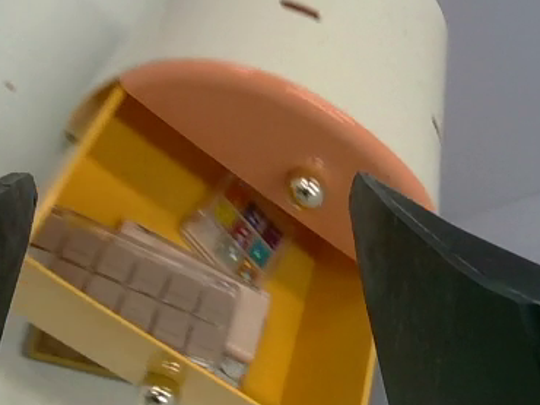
Query: Determine the axial distance between the fingertips and the yellow drawer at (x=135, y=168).
Result: 133 mm.
Query: What's the fingertip-to-target distance if the target is the silver knob at (x=307, y=190)?
Result: 162 mm.
Query: The yellow drawer, relative to the gripper: left side or right side?
Result: Left.
